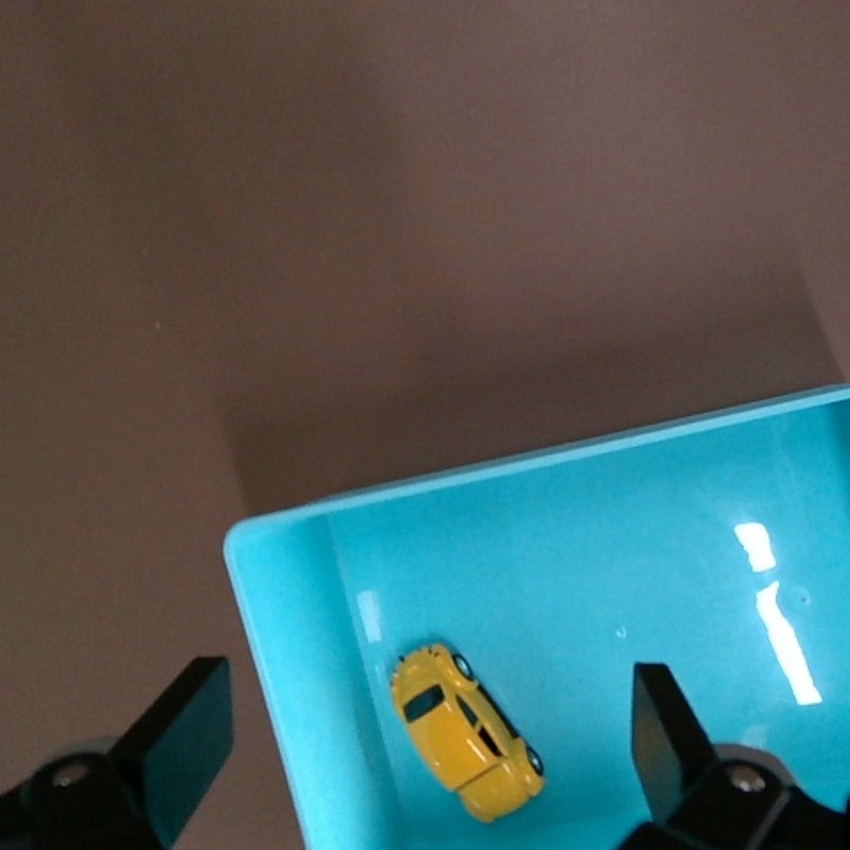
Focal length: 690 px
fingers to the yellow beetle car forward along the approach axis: 7.5 inches
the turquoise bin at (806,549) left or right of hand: right
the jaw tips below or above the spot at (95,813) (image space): above
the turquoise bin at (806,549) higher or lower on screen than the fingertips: higher
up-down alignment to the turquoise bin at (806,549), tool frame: down: 1.2 inches
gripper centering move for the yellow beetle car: right: 0.3 inches, down: 5.4 inches
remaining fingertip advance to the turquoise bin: 8.1 inches
